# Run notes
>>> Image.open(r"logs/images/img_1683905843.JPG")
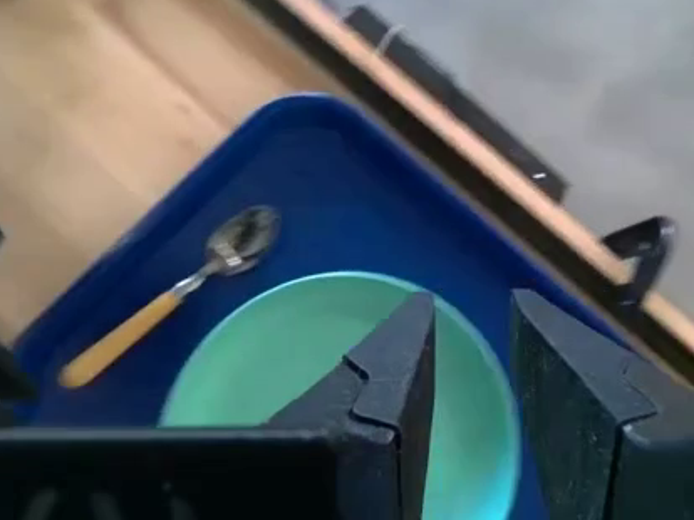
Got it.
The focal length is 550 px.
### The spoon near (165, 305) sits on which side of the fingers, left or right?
left

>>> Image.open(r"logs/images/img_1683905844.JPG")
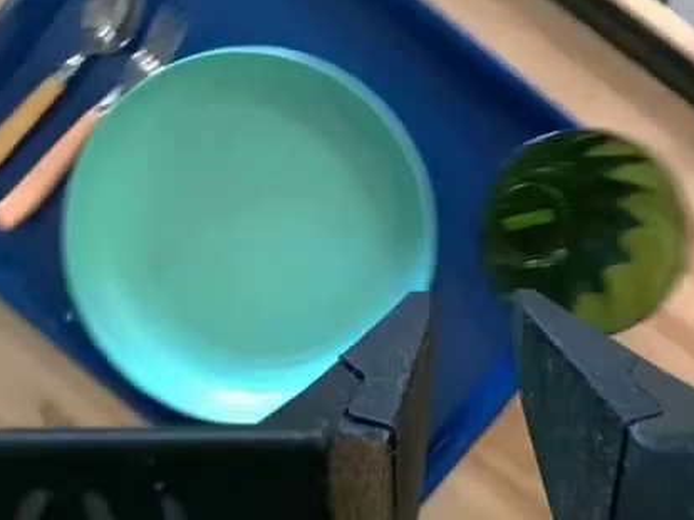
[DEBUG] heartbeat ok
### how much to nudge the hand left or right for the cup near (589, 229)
6.1cm to the right

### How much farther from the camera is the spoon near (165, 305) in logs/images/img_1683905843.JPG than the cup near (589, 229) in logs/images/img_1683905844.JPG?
17.9cm

